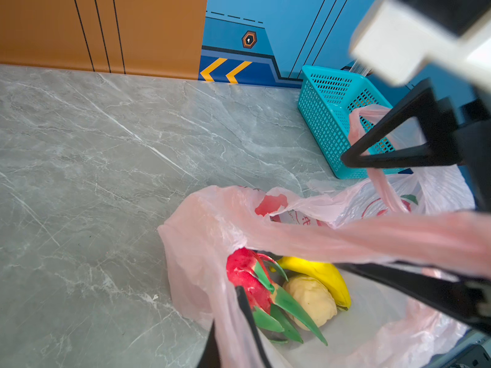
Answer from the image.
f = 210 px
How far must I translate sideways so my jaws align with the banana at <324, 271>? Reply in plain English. Measured sideways from the fingers, the position of the banana at <324, 271> is 14.3 centimeters to the right.
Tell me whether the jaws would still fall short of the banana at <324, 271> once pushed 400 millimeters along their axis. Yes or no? no
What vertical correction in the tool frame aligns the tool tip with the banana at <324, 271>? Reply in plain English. The gripper's vertical error to the banana at <324, 271>, expressed in its own frame, is 17.4 centimeters down.
